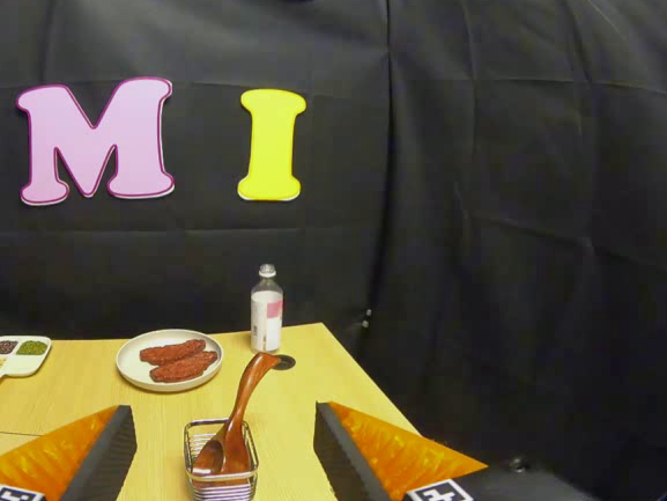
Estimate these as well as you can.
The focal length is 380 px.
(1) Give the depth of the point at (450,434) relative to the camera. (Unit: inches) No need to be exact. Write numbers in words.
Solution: Thirty-six inches
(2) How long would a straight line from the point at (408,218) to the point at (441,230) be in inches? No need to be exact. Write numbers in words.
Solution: Five inches
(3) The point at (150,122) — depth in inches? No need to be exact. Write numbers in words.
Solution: Twenty-eight inches
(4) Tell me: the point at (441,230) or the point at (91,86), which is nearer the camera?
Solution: The point at (91,86)
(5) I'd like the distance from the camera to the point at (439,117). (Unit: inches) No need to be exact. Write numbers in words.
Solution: Thirty-seven inches
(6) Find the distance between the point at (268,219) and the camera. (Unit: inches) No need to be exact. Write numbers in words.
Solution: Thirty-seven inches
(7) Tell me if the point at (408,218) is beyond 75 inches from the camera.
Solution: Nope
